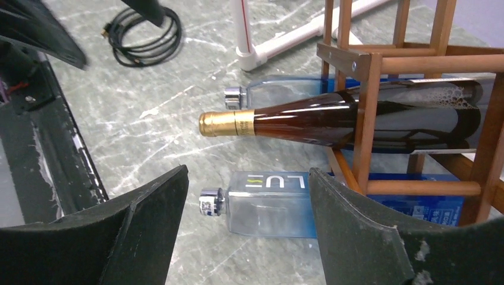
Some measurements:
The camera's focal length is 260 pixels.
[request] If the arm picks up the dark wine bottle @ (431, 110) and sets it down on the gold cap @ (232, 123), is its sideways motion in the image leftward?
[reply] yes
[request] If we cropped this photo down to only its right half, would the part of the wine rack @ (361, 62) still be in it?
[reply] yes
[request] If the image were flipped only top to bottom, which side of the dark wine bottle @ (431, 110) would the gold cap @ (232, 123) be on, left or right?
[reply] left
